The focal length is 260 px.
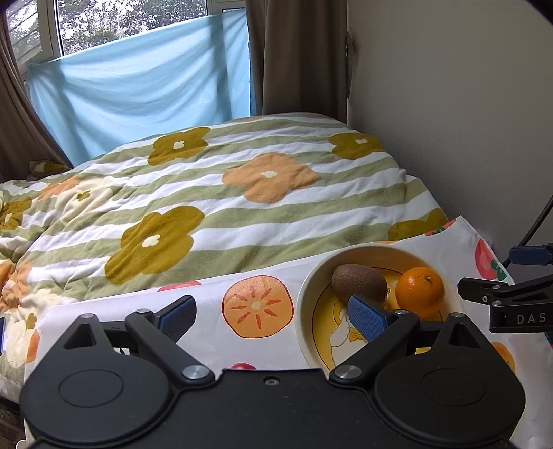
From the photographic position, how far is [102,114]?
109.1 cm

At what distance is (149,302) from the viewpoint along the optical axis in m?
0.300

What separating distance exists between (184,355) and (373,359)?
5.6cm

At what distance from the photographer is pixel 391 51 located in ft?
2.604

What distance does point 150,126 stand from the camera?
1.248 metres

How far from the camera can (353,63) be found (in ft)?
3.471

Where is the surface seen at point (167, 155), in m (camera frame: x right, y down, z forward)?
(-0.422, -0.339, 0.946)

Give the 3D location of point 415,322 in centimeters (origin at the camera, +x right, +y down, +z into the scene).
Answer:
(5.6, 3.2, 8.6)

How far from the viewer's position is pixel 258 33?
0.989 metres

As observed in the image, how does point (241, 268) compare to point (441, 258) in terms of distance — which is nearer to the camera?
point (441, 258)

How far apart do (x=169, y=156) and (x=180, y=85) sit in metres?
0.565

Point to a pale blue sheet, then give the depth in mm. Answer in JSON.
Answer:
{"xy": [138, 100], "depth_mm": 1128}

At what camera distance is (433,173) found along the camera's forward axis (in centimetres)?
85.0

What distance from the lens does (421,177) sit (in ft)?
3.038

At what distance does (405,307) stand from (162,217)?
25.12 inches

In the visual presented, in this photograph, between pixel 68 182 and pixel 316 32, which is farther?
pixel 316 32

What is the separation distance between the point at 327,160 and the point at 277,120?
14.51 inches

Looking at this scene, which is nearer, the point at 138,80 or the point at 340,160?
the point at 340,160
